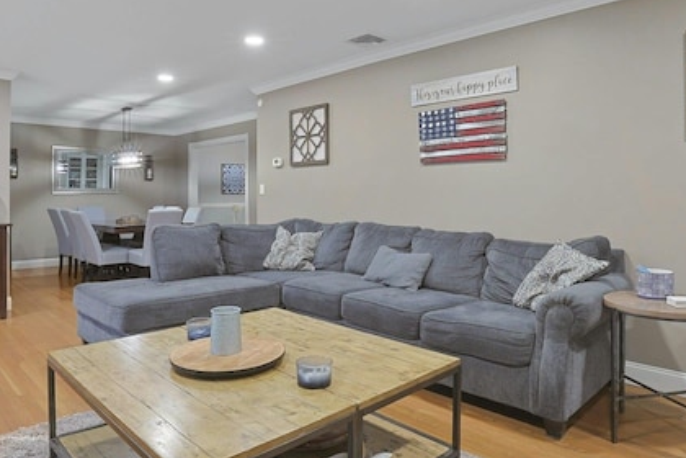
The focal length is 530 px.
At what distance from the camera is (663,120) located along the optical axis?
9.72 ft

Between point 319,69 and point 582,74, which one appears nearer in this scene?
point 582,74

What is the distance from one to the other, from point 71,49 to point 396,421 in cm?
394

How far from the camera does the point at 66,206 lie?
830 cm

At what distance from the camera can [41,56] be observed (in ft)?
14.8

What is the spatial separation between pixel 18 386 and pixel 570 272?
3181 millimetres

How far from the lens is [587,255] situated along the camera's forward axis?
2.94 metres

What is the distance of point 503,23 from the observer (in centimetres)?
363

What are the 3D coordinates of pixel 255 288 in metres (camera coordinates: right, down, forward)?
(-0.63, 0.43, 3.80)

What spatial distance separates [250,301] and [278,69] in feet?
8.06

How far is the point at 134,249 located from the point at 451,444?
5.53 metres

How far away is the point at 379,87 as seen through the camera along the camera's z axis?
178 inches

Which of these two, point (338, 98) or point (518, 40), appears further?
point (338, 98)

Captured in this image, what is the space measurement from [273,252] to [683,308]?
305cm

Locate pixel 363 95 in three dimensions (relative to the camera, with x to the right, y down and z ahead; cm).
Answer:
(18, -118, 467)

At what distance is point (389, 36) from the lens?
4062 millimetres

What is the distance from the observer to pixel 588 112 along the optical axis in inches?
129

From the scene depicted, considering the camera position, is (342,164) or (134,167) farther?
(134,167)

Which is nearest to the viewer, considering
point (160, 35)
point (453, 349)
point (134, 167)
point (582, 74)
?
point (453, 349)

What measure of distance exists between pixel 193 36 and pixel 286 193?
196 cm

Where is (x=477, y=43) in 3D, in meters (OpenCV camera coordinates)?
(0.98, -1.34, 3.83)

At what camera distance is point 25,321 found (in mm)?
4635

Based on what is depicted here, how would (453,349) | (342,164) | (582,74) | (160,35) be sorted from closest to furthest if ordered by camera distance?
(453,349), (582,74), (160,35), (342,164)
